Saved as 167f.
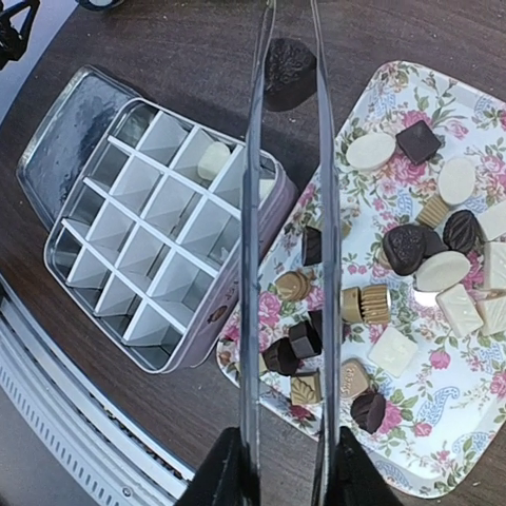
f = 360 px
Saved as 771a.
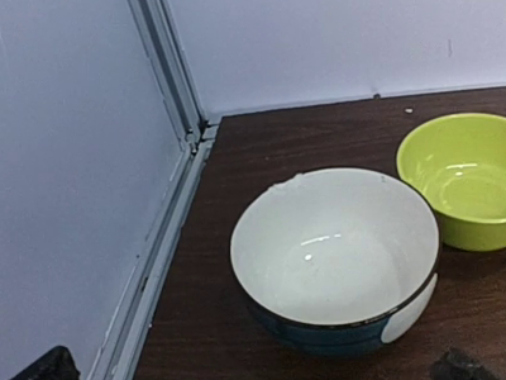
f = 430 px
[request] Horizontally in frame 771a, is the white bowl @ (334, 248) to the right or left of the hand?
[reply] right
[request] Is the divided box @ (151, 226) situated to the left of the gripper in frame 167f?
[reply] yes
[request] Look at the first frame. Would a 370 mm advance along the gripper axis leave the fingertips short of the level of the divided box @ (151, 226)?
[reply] no
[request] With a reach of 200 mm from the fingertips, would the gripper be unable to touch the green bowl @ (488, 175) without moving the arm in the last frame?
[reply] yes
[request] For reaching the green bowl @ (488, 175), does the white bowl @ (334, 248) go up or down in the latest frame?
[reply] up
